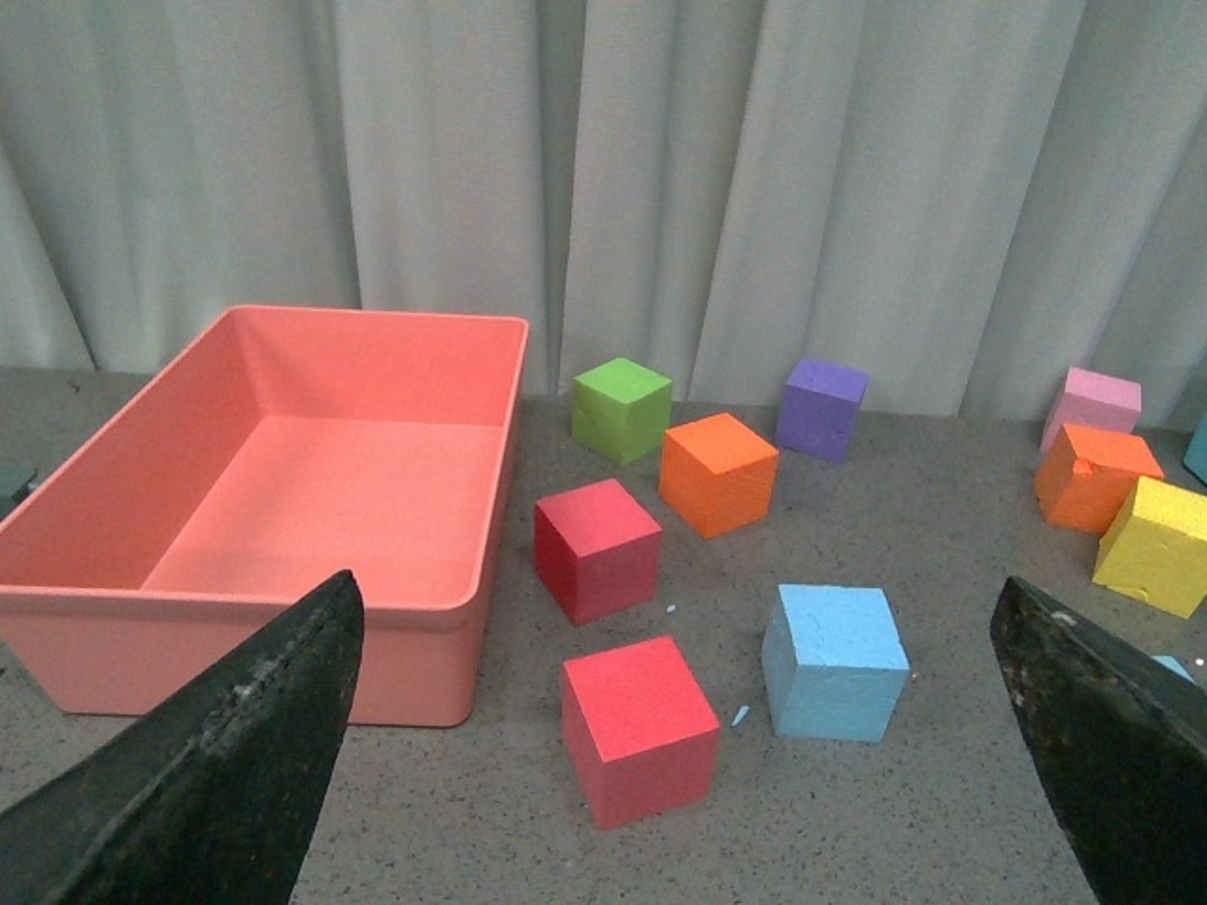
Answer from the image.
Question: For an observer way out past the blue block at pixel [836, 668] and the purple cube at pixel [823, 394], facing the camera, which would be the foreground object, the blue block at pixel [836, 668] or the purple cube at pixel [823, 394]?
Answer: The purple cube.

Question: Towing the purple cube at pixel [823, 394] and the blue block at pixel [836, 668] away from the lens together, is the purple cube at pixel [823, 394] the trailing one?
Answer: No.

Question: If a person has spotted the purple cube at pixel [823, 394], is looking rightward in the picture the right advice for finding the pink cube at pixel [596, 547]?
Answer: No.

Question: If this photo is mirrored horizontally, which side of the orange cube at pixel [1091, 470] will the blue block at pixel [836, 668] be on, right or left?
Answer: Right.

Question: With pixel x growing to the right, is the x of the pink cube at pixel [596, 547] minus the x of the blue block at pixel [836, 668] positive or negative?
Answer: Negative.

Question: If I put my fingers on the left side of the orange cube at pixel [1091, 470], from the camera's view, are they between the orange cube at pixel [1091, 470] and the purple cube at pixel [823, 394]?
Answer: Yes.

